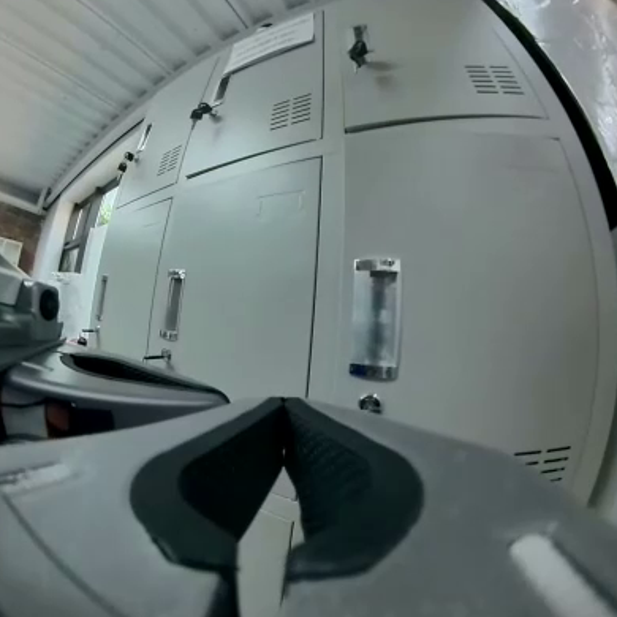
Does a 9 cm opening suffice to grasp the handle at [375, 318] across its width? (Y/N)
Y
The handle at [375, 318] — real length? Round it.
about 12 cm
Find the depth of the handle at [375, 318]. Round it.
about 22 cm
